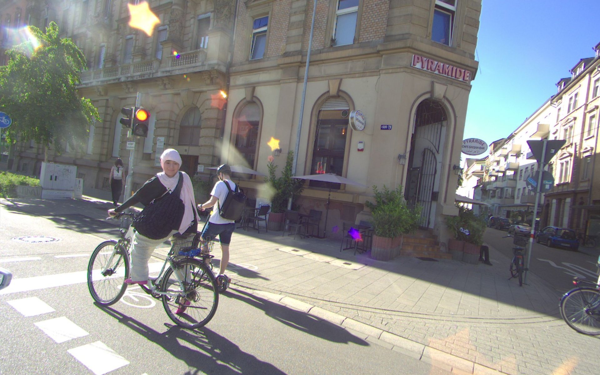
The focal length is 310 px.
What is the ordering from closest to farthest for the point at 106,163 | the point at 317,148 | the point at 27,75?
the point at 317,148
the point at 27,75
the point at 106,163

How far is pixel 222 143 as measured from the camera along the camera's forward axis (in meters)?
14.0

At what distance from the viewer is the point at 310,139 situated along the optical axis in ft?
37.7

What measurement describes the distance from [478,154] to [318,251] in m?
7.43

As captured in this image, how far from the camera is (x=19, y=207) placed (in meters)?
10.1

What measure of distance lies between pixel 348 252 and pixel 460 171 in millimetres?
4834

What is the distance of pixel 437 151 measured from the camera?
35.3 ft

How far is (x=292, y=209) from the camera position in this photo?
38.0 ft

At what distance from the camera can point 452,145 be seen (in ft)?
34.0

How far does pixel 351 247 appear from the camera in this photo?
924cm

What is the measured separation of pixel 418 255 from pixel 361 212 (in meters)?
2.19

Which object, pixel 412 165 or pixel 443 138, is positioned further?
pixel 412 165

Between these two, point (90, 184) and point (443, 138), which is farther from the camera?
point (90, 184)

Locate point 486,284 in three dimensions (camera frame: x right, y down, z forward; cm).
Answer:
(434, 200, 724)

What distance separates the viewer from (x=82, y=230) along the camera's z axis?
25.4 ft

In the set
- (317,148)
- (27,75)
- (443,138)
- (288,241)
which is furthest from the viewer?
(27,75)

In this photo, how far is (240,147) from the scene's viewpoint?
14446 mm

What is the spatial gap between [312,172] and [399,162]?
326 cm

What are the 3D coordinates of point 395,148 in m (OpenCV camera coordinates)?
(2.96, -1.44, 9.74)

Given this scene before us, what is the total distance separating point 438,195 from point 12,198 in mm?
15666

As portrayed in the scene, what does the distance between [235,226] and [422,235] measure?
25.2 feet

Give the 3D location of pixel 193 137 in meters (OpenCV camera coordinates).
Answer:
(-5.43, -2.84, 15.50)
